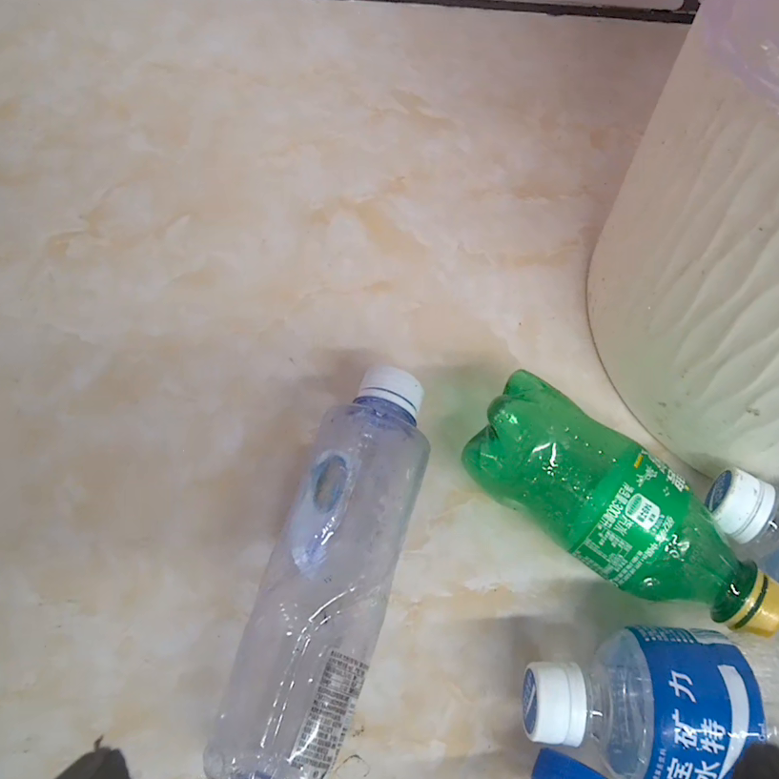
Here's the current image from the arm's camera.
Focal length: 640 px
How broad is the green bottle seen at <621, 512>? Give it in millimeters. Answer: Looks like 55 mm.
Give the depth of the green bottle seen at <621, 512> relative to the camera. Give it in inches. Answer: 11.2 in, roughly.
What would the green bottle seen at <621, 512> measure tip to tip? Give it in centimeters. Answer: Somewhere around 16.0 cm.
